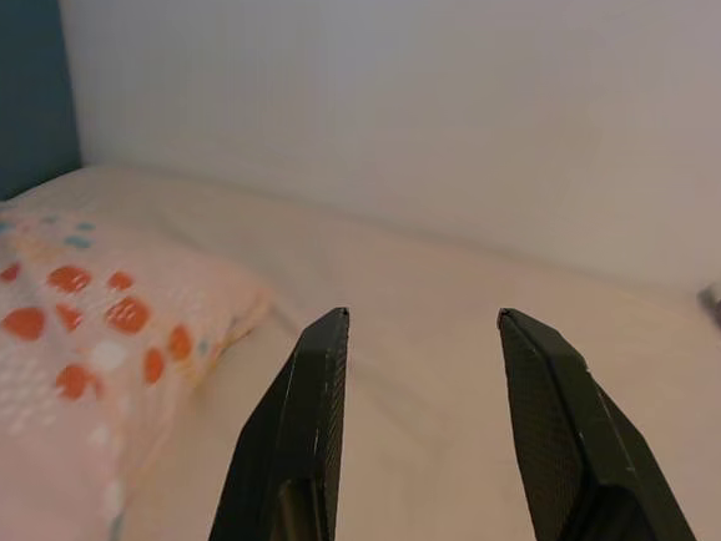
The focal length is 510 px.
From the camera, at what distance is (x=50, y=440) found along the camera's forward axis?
34.9cm

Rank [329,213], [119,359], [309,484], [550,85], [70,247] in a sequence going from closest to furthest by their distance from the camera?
[309,484], [119,359], [70,247], [550,85], [329,213]

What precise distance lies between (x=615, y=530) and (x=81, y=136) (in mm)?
1081

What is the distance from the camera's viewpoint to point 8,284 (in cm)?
41.9

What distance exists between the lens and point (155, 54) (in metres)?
0.871

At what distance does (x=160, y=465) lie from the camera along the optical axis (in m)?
0.485

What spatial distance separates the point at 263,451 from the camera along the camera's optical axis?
0.071 m

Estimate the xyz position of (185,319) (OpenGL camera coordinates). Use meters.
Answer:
(-0.174, -0.049, -0.511)

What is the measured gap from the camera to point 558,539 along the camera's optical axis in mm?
76

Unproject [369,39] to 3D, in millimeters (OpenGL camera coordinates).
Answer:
(16, 381, -828)

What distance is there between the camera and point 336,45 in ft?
2.746

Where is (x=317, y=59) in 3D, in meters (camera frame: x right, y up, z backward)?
(-0.072, 0.356, -0.850)

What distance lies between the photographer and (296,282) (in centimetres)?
77.7

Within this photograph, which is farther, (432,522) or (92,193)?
(92,193)

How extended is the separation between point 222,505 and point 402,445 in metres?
0.533

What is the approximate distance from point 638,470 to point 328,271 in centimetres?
75.5

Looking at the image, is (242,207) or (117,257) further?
(242,207)

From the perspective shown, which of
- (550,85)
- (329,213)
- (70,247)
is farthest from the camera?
(329,213)

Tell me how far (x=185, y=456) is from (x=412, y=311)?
0.393 m

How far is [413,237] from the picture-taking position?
0.971 meters

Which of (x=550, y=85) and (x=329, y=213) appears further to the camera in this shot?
(x=329, y=213)

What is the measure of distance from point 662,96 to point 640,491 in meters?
0.945

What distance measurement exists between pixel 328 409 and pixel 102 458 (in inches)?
14.11
